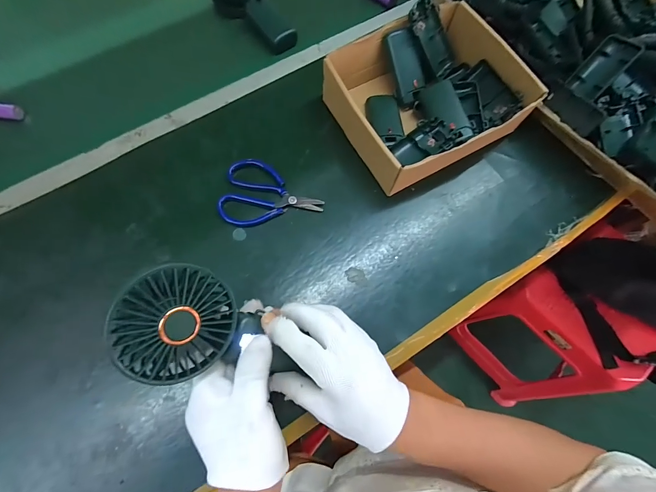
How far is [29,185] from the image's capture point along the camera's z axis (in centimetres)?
40.5

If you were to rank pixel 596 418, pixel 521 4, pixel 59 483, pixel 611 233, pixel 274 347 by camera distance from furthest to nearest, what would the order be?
pixel 596 418 → pixel 611 233 → pixel 521 4 → pixel 59 483 → pixel 274 347

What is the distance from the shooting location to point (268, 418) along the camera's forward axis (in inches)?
9.85

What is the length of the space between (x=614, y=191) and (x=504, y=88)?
197 mm

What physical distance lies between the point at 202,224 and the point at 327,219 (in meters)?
0.154

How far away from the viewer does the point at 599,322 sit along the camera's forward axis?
605 mm

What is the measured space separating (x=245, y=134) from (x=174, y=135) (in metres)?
0.099

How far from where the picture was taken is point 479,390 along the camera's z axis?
954 millimetres

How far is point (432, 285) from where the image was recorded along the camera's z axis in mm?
377

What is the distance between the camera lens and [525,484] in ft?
0.964

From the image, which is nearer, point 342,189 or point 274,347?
point 274,347

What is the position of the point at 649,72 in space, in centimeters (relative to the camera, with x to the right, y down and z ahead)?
(40.7, -22.0, 41.1)

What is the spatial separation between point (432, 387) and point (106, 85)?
684 mm

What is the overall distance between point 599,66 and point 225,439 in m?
0.594

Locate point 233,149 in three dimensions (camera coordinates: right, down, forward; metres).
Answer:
(-0.124, -0.126, 0.418)

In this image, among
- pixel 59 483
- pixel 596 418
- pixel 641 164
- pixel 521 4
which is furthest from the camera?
pixel 596 418

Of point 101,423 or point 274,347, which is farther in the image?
point 101,423

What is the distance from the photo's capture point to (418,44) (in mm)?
414

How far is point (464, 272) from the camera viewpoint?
0.383 meters

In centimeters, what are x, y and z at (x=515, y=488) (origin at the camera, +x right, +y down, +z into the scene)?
(17.2, 22.3, 29.3)

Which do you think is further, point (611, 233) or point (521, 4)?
point (611, 233)

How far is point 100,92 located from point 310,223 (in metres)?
0.398

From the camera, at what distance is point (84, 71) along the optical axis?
46.8cm
